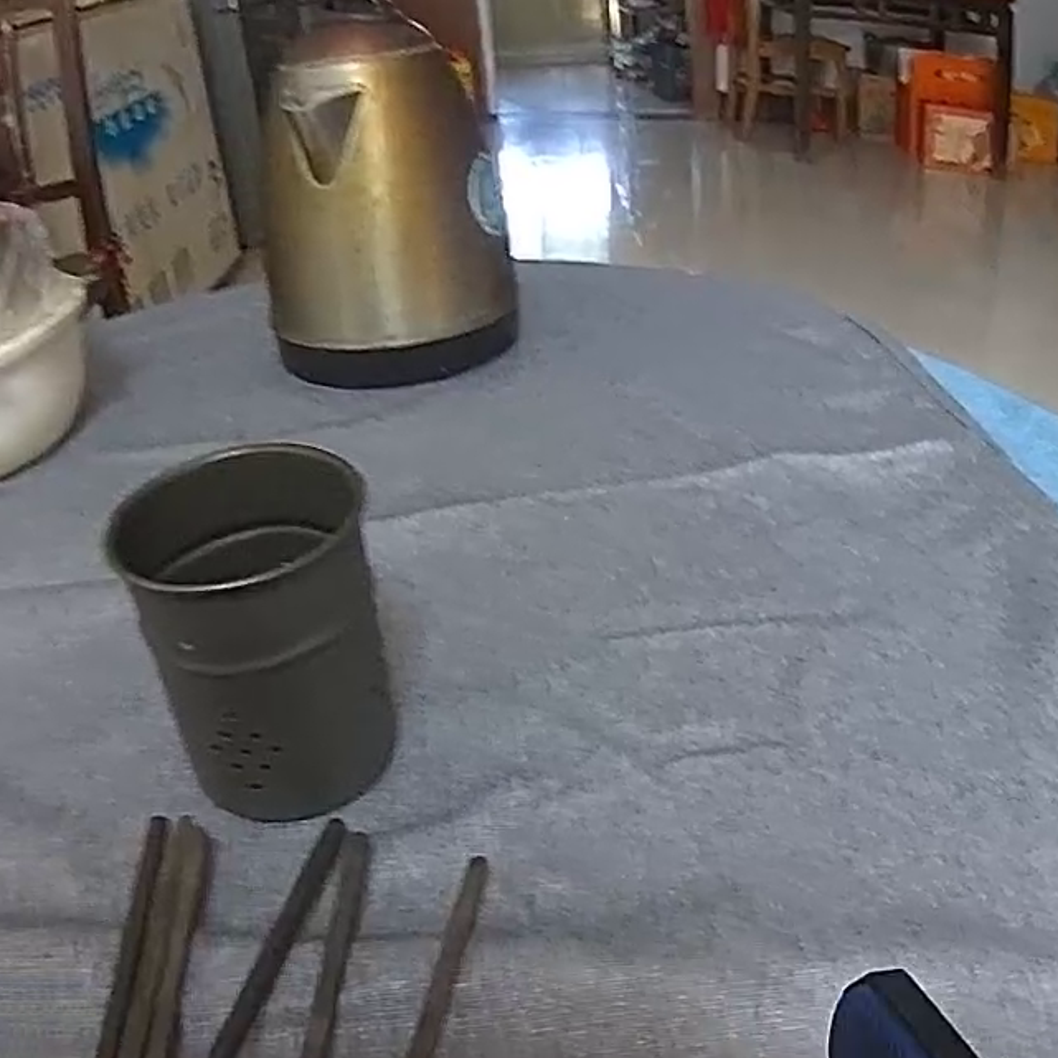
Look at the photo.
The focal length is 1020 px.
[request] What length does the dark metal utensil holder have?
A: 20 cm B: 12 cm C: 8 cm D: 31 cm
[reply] B: 12 cm
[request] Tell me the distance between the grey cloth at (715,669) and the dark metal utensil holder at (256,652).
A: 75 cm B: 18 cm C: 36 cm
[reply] B: 18 cm
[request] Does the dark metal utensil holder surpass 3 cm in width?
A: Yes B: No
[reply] A: Yes
